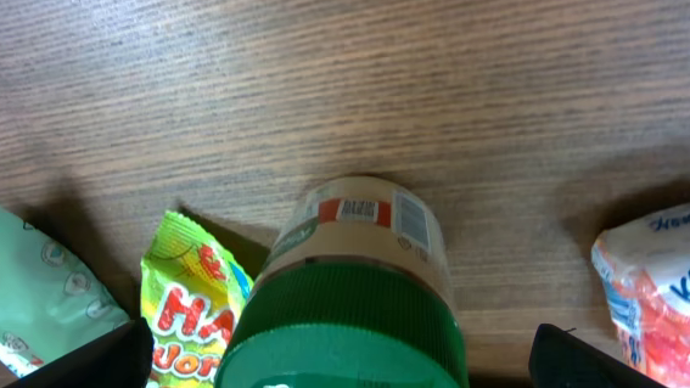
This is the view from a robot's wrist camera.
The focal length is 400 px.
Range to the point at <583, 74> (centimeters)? Somewhere near 13.7 cm.
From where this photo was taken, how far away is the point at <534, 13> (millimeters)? About 131 mm.
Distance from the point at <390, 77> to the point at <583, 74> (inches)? About 2.6 in apart.
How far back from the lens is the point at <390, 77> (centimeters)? That's 14.5 cm.
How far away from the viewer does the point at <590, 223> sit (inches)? The depth is 6.3 in.
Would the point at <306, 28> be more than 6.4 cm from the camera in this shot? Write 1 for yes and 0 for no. 1
